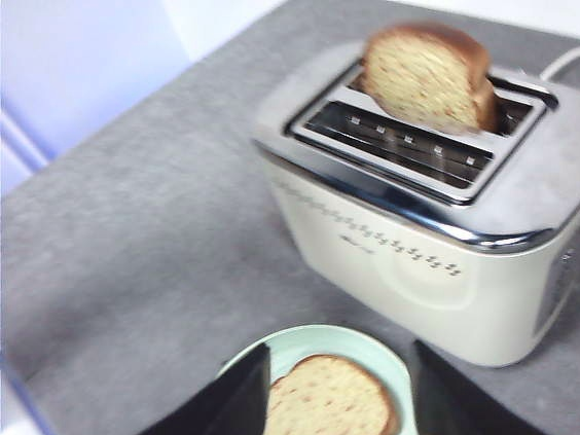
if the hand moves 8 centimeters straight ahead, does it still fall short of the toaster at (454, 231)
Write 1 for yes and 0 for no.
1
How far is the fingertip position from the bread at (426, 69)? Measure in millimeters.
265 millimeters, roughly.
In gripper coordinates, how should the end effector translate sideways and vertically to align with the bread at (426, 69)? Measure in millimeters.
Go 62 millimeters right and 69 millimeters up.
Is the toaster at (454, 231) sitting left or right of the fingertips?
Right, no doubt.
